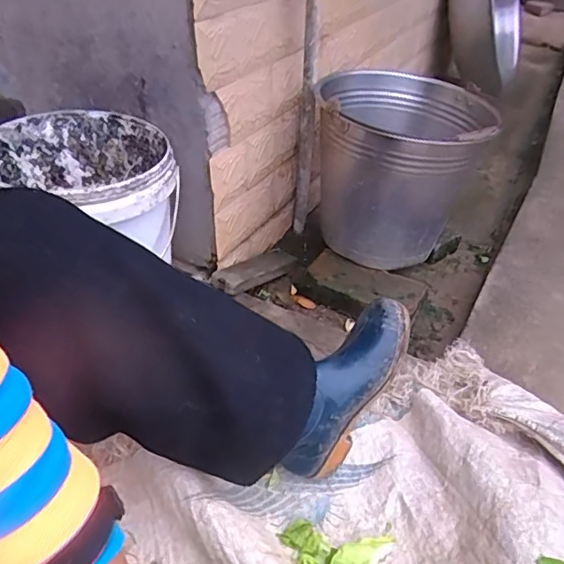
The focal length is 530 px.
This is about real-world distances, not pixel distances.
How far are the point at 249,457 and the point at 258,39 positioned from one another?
0.587m

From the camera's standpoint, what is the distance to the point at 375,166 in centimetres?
83.1

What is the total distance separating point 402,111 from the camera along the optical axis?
0.997 meters

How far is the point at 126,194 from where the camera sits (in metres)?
0.687

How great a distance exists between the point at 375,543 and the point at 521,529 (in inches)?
5.98

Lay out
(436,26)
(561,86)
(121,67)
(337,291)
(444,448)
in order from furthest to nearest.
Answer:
(561,86) → (436,26) → (337,291) → (121,67) → (444,448)

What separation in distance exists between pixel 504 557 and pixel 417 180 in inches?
21.05

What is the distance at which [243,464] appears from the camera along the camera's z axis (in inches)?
21.26

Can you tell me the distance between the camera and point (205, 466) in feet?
1.819

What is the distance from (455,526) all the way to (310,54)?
2.354 ft

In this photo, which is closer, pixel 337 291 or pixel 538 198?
pixel 337 291

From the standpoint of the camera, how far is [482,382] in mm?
717

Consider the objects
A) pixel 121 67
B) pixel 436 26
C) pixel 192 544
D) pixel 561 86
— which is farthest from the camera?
pixel 561 86

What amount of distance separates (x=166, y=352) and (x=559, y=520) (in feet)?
1.428

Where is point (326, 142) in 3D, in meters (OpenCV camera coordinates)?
(0.073, -0.229, 0.876)

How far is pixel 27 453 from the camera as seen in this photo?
0.904 feet

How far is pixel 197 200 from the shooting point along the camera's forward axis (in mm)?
849

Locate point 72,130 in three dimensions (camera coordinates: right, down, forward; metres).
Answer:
(-0.324, -0.234, 0.839)

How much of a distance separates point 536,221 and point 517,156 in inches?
15.00

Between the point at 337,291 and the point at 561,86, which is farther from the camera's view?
the point at 561,86

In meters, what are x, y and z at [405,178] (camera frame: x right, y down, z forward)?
(0.193, -0.161, 0.822)

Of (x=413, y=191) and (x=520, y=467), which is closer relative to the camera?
(x=520, y=467)

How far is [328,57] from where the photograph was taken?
3.452 ft
